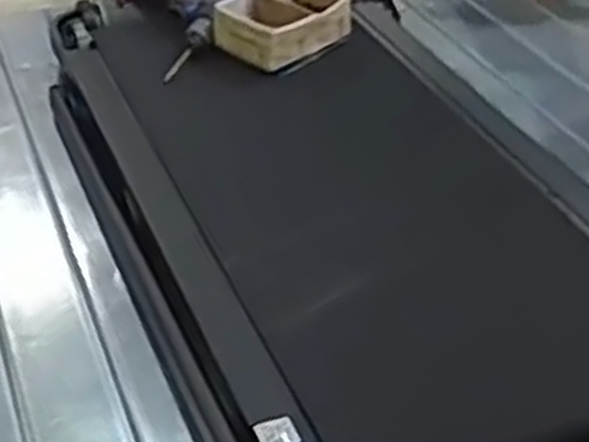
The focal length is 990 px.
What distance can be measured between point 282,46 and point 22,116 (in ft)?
1.334

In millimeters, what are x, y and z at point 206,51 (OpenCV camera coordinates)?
(-131, -247, 1479)

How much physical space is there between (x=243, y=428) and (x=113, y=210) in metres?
0.428

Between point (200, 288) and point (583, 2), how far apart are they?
1.172 meters

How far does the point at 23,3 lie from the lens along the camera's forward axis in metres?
1.871

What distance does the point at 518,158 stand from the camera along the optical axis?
1.232 meters

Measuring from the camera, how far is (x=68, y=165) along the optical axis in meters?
1.393

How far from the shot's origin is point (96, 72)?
1.418 meters

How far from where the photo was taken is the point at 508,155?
124.5 cm

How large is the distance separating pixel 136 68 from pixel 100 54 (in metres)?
0.075

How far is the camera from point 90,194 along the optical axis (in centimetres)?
130.0

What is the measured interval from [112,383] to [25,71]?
764 millimetres

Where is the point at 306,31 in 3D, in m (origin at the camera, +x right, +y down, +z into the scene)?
(0.015, -0.269, 1.443)

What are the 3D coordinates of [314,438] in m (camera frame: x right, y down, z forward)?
(0.017, 0.186, 0.834)

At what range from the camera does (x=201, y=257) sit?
104.3cm

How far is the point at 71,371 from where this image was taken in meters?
1.040

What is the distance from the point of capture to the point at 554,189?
3.830 feet

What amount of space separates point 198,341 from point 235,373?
61 millimetres
